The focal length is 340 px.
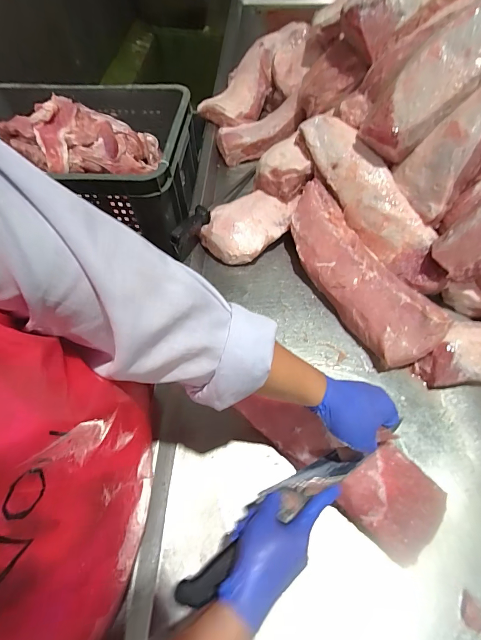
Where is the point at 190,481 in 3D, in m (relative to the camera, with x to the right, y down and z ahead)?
(-0.076, 0.247, 0.518)

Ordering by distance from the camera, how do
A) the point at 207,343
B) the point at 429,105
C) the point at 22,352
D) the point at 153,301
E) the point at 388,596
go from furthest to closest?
the point at 429,105, the point at 388,596, the point at 207,343, the point at 153,301, the point at 22,352

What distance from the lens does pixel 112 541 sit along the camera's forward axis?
1.001 ft

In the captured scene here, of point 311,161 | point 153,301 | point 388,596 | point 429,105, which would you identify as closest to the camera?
point 153,301

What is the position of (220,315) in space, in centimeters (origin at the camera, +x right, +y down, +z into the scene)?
(-2.0, -0.4, 34.1)

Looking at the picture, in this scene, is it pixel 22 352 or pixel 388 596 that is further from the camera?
pixel 388 596

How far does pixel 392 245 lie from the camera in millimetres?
690

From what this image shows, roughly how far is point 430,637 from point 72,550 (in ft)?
1.486

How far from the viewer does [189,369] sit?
13.87 inches

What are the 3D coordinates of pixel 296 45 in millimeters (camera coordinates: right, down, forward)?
(173, -839, 1063)

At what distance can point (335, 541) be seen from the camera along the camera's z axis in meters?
0.499

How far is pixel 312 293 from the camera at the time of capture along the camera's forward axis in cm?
71.0

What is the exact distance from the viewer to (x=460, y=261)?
59.6 cm

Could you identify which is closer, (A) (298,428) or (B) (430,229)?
(A) (298,428)

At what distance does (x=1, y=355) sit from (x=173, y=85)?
84.5 cm

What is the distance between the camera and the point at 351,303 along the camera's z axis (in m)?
0.629

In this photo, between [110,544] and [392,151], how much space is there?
2.491 ft

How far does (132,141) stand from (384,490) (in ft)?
2.846

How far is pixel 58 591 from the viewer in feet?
0.796

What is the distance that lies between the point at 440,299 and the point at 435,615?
518 mm

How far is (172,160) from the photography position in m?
0.702

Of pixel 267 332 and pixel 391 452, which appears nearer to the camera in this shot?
pixel 267 332

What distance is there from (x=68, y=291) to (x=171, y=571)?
40.5 centimetres
